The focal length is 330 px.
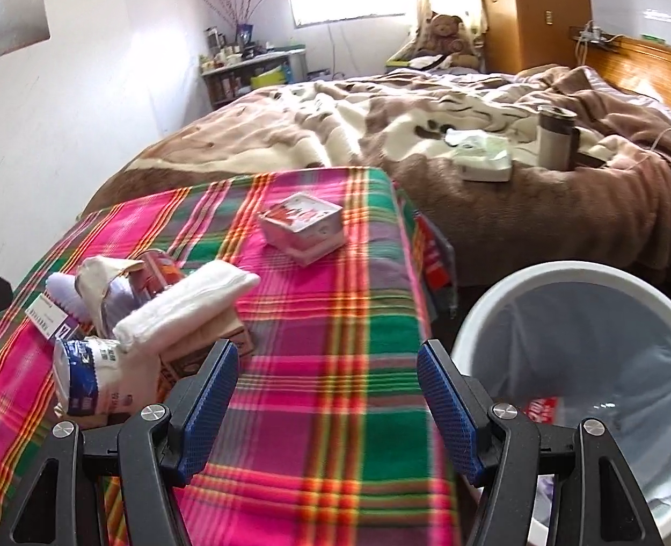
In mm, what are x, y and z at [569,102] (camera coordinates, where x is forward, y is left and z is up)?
(800, -802, 567)

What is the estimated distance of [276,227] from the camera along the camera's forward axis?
0.926ft

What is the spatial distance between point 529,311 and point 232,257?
0.913 feet

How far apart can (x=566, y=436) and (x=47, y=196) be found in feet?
5.252

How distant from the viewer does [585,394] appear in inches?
9.59

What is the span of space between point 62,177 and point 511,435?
1.639 metres

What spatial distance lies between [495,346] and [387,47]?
8.559ft

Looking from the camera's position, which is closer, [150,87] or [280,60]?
[150,87]

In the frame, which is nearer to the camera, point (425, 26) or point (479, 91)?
point (479, 91)

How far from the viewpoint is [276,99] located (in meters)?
1.265

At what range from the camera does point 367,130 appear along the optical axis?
0.748 m

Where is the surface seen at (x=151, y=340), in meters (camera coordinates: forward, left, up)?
(0.163, 0.103, -0.039)

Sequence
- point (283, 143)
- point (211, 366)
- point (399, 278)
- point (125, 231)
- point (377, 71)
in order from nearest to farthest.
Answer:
1. point (211, 366)
2. point (399, 278)
3. point (125, 231)
4. point (283, 143)
5. point (377, 71)

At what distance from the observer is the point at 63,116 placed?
0.976m

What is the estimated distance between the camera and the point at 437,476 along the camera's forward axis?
0.141 meters

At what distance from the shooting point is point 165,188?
610 millimetres

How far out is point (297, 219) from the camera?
277mm
